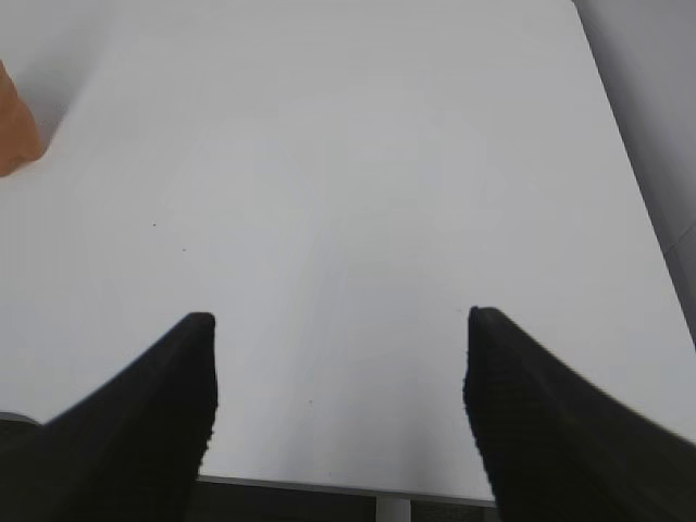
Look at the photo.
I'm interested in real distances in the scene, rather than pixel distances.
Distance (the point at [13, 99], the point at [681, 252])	55.3 cm
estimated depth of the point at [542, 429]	8.2 cm
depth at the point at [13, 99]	38.7 cm
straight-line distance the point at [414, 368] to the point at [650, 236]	24.0 cm
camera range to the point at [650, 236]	44.3 cm
